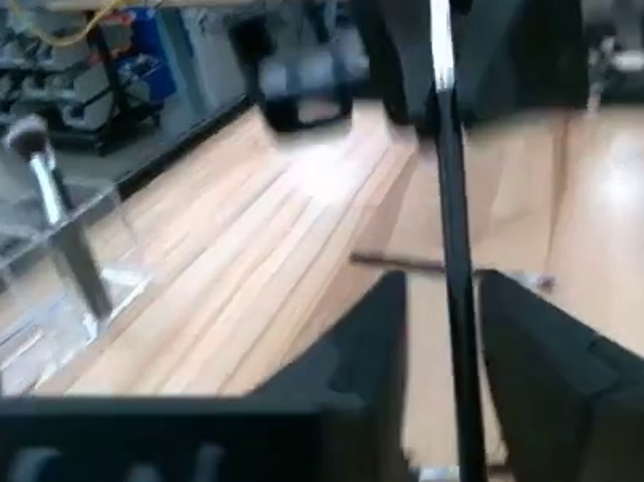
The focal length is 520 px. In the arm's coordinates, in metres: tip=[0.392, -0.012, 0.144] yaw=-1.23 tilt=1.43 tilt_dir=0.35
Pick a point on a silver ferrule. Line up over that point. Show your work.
Silver ferrule: at (440, 24)
Spot straight below the gripper: (447, 298)
Offset right in the picture ≈ 0.003 m
Offset up in the picture ≈ 0.064 m
Picture right, in the arm's axes = (cos(yaw), sin(yaw)) = (cos(-1.23), sin(-1.23)) = (0.334, -0.942)
Picture up, in the arm's axes = (-sin(yaw), cos(yaw)) = (0.942, 0.334)
Move = offset right × picture right + offset up × picture up = 0.003 × (0.334, -0.942) + 0.064 × (0.942, 0.334) = (0.061, 0.019) m
New position = tip + move = (0.392, -0.012) + (0.061, 0.019) = (0.453, 0.007) m
Length of the move = √(0.061² + 0.019²) = 0.064 m
Lined up before moving (within 0.02 m)? 0.064 ≥ 0.02, so no
